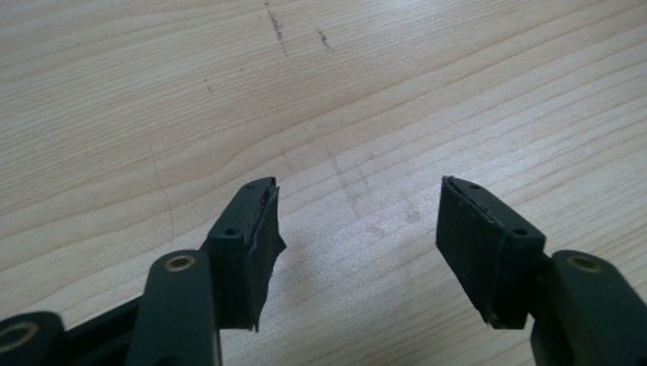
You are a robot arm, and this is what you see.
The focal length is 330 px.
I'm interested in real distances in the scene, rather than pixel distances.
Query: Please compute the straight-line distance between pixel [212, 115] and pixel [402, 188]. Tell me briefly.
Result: Just about 3.5 inches.
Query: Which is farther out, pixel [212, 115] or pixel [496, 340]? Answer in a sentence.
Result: Pixel [212, 115] is the more distant one.
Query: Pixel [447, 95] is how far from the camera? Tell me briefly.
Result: About 5.8 inches.
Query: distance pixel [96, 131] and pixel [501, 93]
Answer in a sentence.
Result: I get 7.2 inches.
